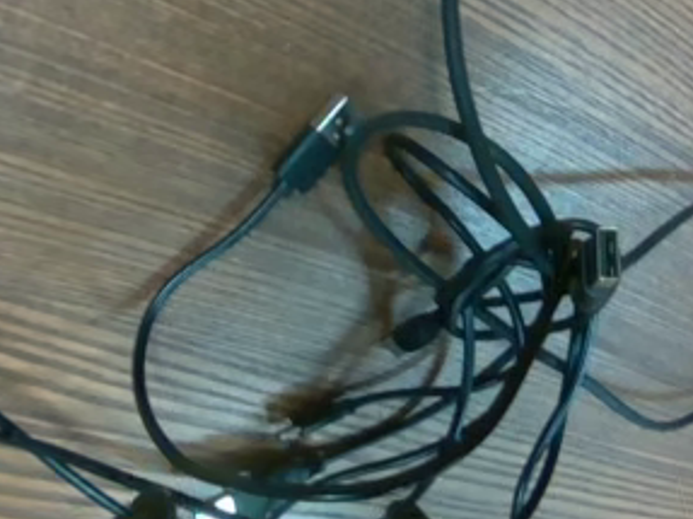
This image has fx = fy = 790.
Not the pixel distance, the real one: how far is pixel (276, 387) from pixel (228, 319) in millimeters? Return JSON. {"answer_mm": 32}
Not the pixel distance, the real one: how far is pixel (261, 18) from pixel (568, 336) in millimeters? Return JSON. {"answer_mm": 168}
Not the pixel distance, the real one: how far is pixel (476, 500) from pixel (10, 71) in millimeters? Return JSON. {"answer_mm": 236}
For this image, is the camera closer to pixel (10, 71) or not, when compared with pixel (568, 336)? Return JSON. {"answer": true}
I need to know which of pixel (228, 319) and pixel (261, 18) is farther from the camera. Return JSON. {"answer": "pixel (228, 319)"}
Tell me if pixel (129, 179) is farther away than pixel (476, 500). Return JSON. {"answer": false}
